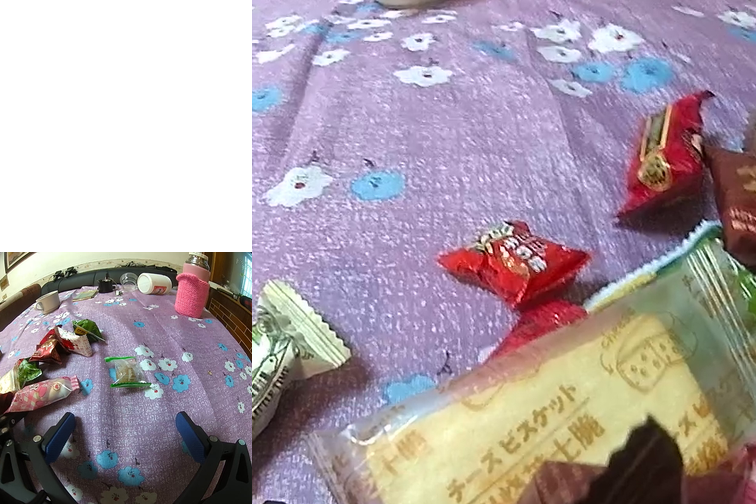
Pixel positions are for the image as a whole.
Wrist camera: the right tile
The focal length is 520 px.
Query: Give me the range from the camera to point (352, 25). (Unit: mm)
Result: 308 mm
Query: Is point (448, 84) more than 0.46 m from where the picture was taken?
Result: no
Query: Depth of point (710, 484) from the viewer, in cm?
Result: 8.1 cm
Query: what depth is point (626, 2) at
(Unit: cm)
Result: 33.0 cm
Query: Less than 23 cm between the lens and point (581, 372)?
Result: yes
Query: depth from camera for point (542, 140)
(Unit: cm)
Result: 20.1 cm
